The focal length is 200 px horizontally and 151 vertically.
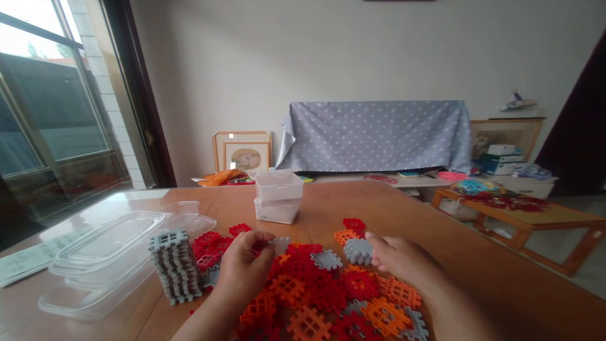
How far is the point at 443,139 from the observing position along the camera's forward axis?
171.2 centimetres

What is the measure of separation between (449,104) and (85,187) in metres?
2.994

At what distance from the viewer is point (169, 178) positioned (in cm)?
152.9

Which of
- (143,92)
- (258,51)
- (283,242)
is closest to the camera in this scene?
(283,242)

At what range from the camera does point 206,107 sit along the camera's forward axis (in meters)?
1.475

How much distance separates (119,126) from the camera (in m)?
1.267

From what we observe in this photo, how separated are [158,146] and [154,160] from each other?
5.54 inches

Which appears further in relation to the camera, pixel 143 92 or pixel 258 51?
pixel 258 51

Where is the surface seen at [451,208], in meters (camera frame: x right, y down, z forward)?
(1.289, 0.438, 1.953)

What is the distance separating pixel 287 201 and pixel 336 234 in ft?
0.547

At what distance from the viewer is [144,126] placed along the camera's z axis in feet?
4.016

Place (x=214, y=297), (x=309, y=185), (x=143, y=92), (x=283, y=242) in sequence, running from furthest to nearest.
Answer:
(x=143, y=92)
(x=309, y=185)
(x=283, y=242)
(x=214, y=297)

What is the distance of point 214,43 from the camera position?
124.7 centimetres

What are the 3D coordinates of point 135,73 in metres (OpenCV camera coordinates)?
(-1.017, -0.787, 1.082)

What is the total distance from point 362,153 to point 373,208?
1031 millimetres

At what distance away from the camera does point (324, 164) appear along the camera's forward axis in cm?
161.6

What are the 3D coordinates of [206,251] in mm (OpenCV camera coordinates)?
(-228, 253, 454)

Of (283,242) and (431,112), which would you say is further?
(431,112)

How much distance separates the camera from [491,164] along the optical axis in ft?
6.477

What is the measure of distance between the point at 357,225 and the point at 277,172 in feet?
1.012

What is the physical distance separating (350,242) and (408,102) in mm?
1551

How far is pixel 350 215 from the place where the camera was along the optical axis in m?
0.665

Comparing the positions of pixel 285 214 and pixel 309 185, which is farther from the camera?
pixel 309 185
